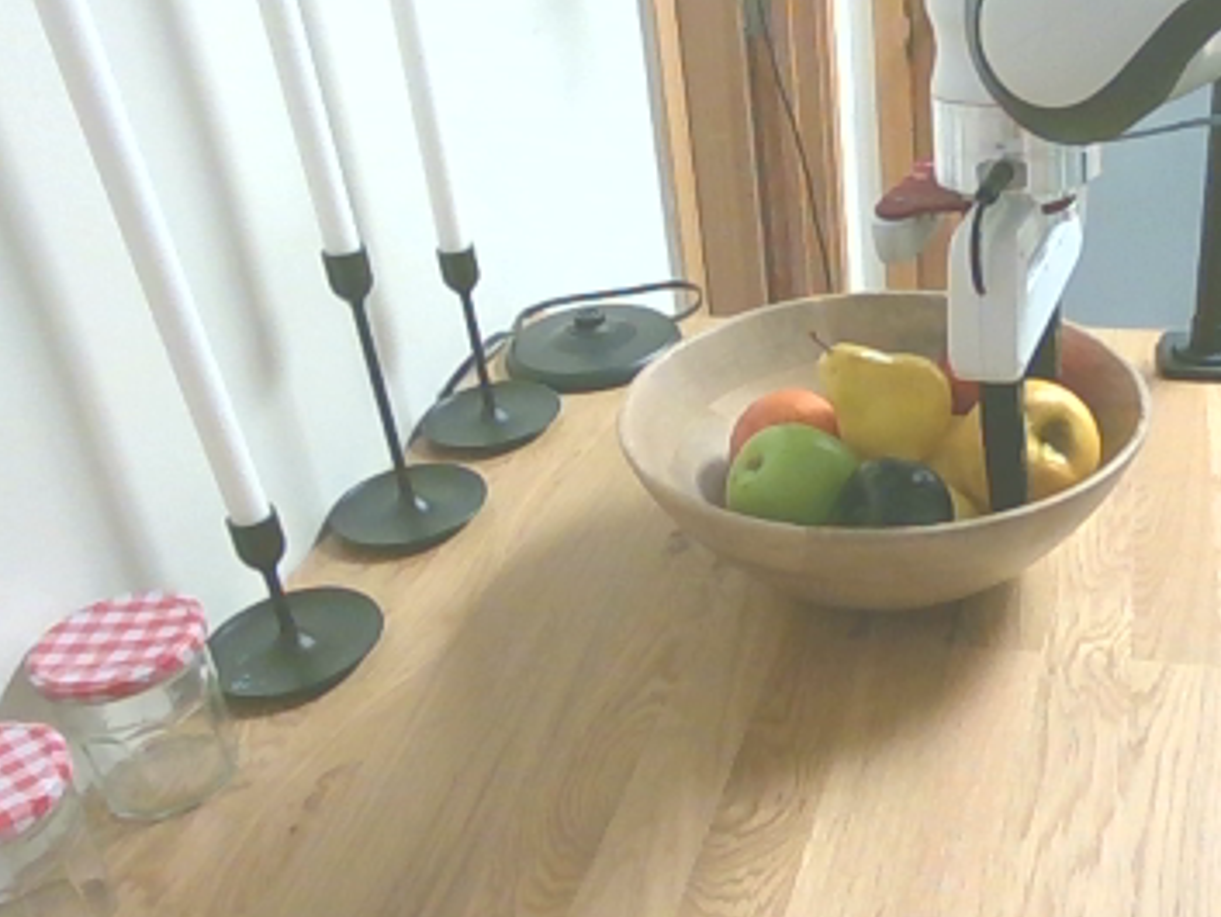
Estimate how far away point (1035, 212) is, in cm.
67.5
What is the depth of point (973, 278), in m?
0.64
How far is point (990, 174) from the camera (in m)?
0.66
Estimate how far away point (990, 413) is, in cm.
71.8
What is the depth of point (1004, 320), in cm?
64.8
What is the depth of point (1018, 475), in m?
0.74
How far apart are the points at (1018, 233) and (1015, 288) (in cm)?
2.6
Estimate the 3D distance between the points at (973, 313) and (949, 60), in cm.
12.7
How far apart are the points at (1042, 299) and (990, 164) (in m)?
0.08
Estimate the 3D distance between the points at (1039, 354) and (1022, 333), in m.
0.15
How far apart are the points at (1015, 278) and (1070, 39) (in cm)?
14.0
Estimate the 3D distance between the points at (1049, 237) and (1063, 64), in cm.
20.2
